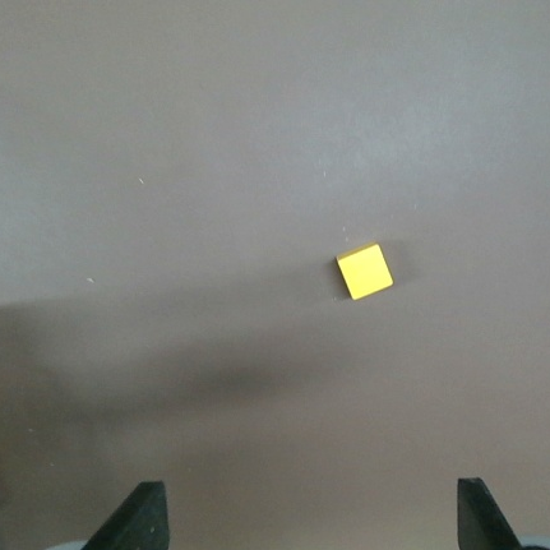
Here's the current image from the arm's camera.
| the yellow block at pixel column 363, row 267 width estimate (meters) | 0.053 |
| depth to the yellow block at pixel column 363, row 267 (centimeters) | 60.6 |
